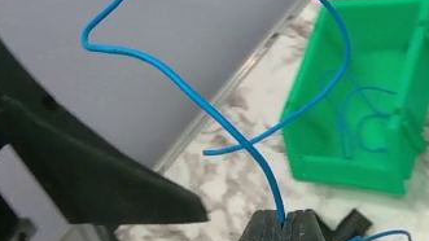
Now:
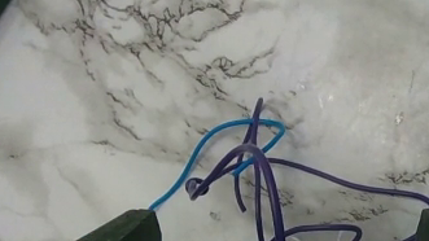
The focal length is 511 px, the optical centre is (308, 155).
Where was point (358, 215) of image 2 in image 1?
out of view
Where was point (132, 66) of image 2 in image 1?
out of view
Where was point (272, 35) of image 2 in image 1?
out of view
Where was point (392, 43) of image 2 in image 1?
out of view
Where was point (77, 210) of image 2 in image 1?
out of view
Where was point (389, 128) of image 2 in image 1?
out of view
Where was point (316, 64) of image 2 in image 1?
out of view
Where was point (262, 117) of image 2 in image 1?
out of view
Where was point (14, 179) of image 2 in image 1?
out of view
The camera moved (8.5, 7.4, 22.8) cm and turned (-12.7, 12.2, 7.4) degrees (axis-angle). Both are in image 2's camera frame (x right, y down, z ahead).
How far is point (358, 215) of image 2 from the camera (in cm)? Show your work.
In image 1: out of view, so can't triangulate
Depth ≈ 18.3 cm
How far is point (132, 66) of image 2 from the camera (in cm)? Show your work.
In image 1: out of view, so can't triangulate
Depth ≈ 22.7 cm
